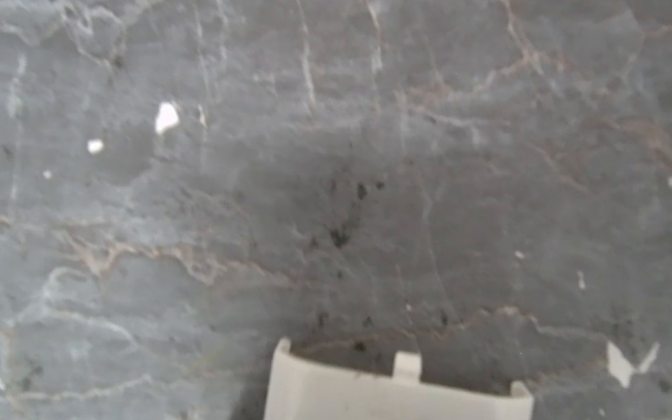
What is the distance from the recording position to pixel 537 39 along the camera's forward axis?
92mm

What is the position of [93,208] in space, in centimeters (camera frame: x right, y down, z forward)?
(-5.2, 0.0, 9.9)

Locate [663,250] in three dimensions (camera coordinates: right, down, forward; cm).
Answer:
(7.3, 0.8, 8.9)

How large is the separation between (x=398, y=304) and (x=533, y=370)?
0.109ft

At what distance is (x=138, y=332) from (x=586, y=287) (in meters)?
0.10

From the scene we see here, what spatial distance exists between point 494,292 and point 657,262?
0.120ft

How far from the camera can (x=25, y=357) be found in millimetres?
100

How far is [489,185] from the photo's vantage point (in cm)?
9.2

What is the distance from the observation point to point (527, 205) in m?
0.09

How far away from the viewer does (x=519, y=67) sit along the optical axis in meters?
0.09

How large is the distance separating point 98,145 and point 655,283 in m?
0.12

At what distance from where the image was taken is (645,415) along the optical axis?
0.09 meters

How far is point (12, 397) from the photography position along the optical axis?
0.10 metres

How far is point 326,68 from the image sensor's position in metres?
0.10

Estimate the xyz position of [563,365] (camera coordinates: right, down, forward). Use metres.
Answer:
(0.051, 0.033, 0.090)

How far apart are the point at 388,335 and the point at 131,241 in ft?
0.20

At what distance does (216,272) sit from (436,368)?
0.05 meters

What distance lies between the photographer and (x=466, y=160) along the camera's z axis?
0.09m
